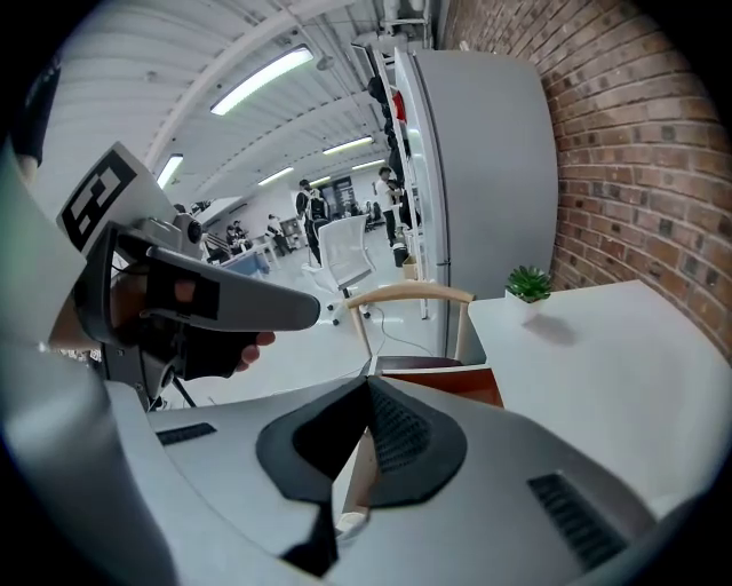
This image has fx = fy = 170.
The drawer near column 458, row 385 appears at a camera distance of 14.5 inches.
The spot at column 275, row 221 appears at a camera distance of 151.0 inches.
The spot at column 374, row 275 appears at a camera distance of 94.7 inches.
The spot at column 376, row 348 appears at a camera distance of 49.3 inches.
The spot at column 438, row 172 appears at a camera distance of 19.4 inches.
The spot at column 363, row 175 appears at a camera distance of 146.0 inches.
